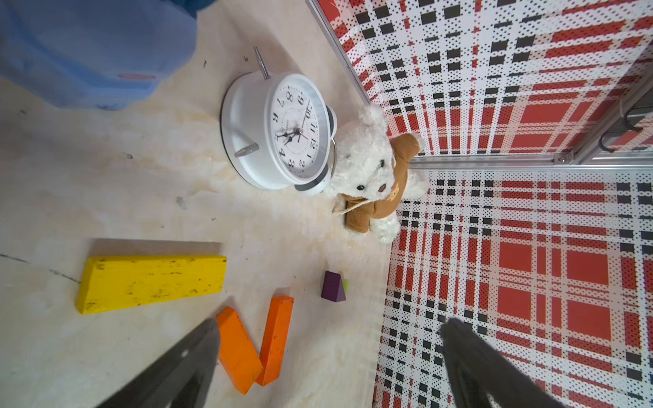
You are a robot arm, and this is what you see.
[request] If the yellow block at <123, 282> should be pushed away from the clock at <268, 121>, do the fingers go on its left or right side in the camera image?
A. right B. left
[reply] A
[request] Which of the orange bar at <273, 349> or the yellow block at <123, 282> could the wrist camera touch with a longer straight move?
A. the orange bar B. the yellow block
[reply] A
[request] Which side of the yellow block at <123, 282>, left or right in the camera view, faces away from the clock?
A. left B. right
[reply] A
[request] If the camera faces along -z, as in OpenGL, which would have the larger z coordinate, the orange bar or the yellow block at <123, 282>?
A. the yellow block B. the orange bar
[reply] A
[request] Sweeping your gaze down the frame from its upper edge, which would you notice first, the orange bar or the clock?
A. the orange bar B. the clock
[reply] B
